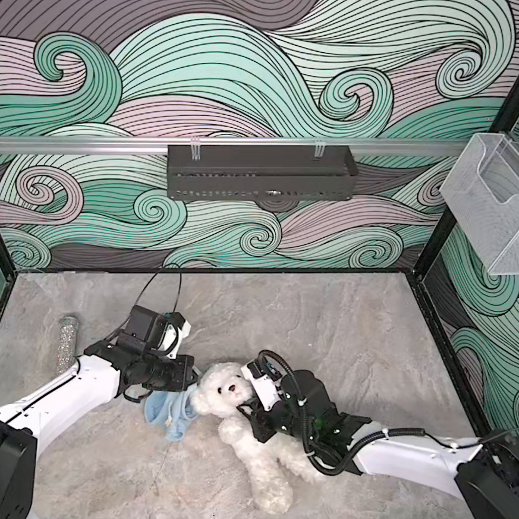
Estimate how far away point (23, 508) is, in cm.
47.7
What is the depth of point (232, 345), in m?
1.077
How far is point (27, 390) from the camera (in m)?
0.992
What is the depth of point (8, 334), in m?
1.096
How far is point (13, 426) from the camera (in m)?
0.468
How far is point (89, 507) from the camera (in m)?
0.828
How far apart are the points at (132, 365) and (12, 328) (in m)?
0.598
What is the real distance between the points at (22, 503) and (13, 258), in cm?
91.4
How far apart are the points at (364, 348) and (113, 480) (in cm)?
66.3
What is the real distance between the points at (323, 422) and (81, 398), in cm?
38.0
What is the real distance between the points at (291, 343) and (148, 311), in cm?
49.9
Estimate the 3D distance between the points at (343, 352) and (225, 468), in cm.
41.5
